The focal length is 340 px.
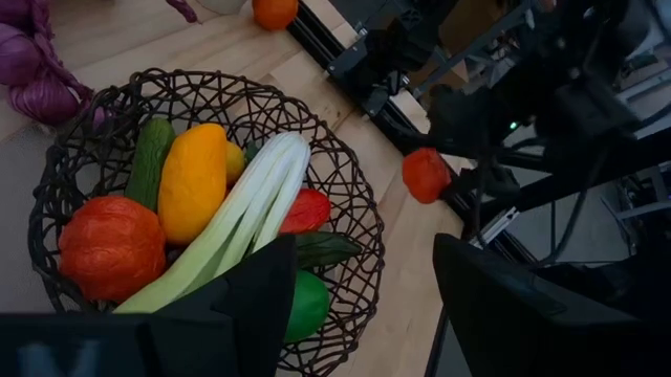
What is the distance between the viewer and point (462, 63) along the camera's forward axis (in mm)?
2575

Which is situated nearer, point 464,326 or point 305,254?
point 464,326

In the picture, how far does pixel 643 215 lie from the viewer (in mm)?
4176

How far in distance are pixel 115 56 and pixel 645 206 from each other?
18.691 feet

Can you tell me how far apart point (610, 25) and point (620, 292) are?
0.577 m

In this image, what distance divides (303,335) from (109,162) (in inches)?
9.66

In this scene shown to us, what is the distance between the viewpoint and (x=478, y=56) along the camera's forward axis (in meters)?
3.355

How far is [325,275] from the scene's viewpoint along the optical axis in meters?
0.423

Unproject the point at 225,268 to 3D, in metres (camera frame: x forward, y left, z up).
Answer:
(0.273, 0.090, -0.062)

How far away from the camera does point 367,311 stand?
13.88 inches

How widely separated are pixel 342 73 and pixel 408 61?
0.410 feet

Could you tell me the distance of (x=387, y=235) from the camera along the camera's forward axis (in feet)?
1.854

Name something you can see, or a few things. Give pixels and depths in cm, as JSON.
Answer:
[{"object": "orange pepper", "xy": [110, 246], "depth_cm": 23.2}, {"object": "green pepper", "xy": [309, 305], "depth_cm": 32.4}, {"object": "cucumber", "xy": [152, 157], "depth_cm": 31.8}, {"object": "leek", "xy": [242, 221], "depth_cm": 30.7}]

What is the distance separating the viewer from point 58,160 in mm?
233

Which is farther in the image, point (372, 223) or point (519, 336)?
point (372, 223)

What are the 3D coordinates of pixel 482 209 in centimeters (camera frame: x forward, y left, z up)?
(69.2, -29.6, -3.8)

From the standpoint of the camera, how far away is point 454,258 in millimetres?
90

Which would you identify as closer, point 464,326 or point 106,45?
point 464,326
